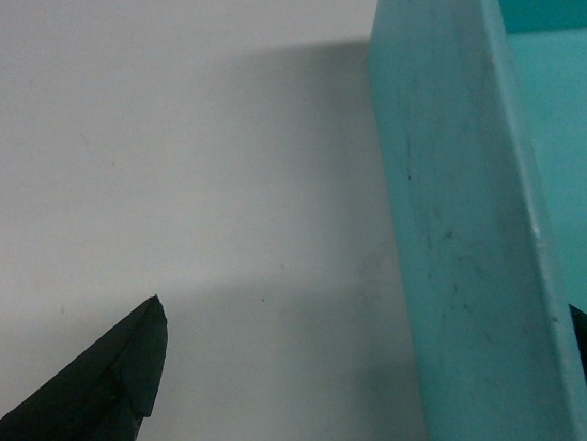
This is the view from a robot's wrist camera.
Q: The spot at column 326, row 113 or the spot at column 526, row 156, which one's closer?
A: The spot at column 526, row 156 is closer.
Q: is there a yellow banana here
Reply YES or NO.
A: NO
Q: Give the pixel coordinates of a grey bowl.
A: I'd need a view that shows the grey bowl, and this one doesn't.
